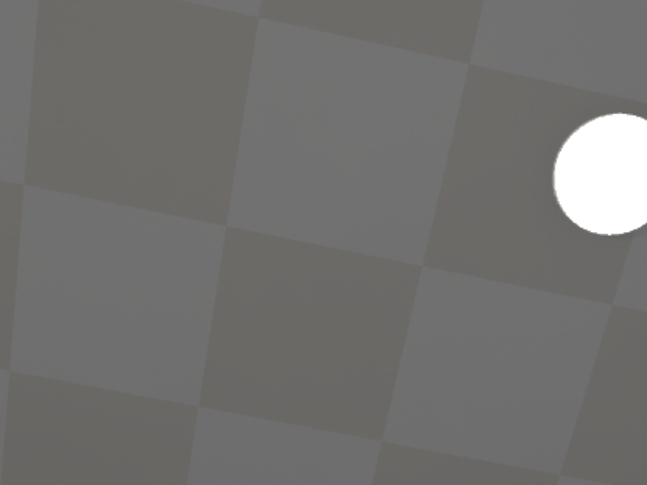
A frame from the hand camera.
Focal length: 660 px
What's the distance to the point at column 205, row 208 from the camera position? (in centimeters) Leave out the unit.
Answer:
13.5
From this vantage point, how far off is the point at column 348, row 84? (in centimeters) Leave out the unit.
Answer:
12.8
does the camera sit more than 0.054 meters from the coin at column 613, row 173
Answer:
Yes
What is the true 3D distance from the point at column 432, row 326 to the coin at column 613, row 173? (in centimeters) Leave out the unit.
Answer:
4.7
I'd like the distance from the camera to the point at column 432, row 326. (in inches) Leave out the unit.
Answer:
5.4
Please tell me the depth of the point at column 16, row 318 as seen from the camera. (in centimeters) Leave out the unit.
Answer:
14.4
